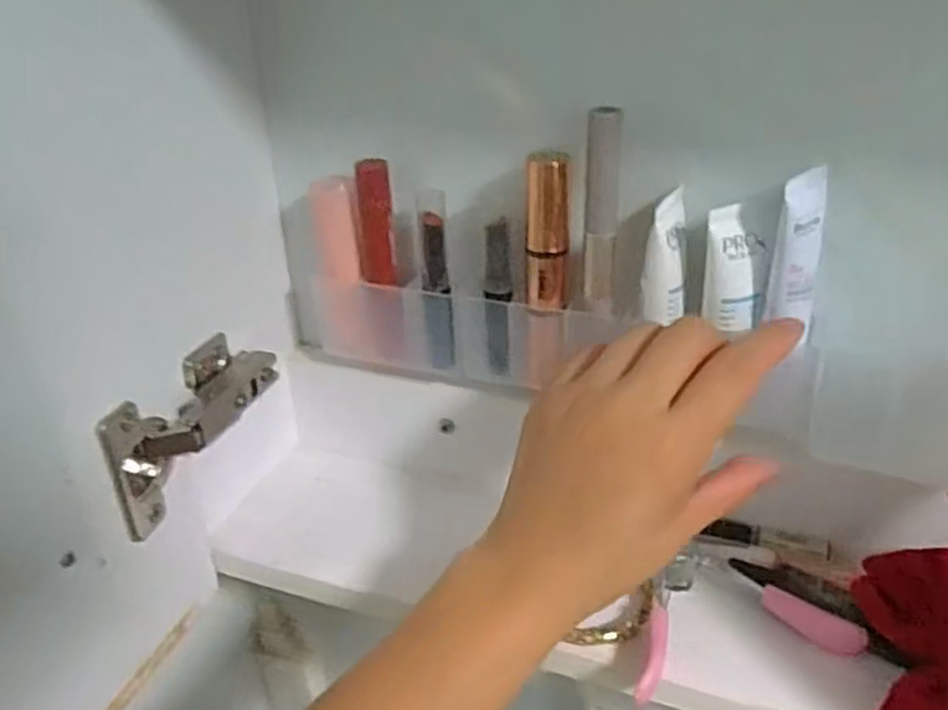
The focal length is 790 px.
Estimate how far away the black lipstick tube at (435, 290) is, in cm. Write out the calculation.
Opposite edges: (428, 190), (442, 370)
Actual size ≈ 8.5 cm
Size in the image = √((442 - 428)² + (370 - 190)²) = 181 px
Distance from the camera = focal length · actual size / size in the image = 790 · 8.5 / 181 = 37.1 cm
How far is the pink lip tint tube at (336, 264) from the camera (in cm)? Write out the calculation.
Opposite edges: (330, 176), (349, 351)
Actual size ≈ 8.6 cm
Size in the image = √((349 - 330)² + (351 - 176)²) = 176 px
Distance from the camera = focal length · actual size / size in the image = 790 · 8.6 / 176 = 38.6 cm
